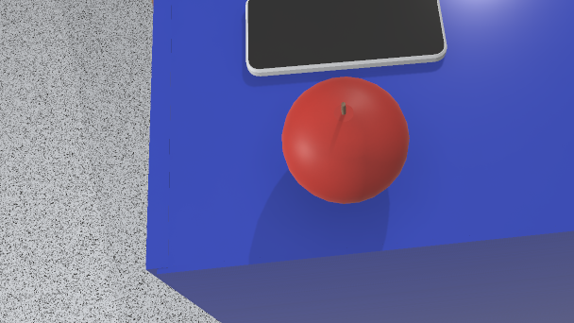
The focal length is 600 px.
The camera is separated from the phone seen at x=344, y=28 by 0.43 metres.
distance from point x=138, y=54 to point x=157, y=179 is roughly 1.87 metres
Along the depth axis, point x=138, y=54 lies beyond point x=227, y=167 by 1.78 metres.
Comparing how far point x=278, y=123 and point x=140, y=166 are from the camera, the nearer is point x=278, y=123.
Measured from the camera, point x=242, y=128 is 0.42 metres away.
Relative to the camera, point x=157, y=179 sits at a depth of 0.41 metres.
From the lens, point x=278, y=1 is about 0.45 metres away.
As the crow flies, the phone seen at x=344, y=28 to point x=227, y=167 is 0.13 metres.
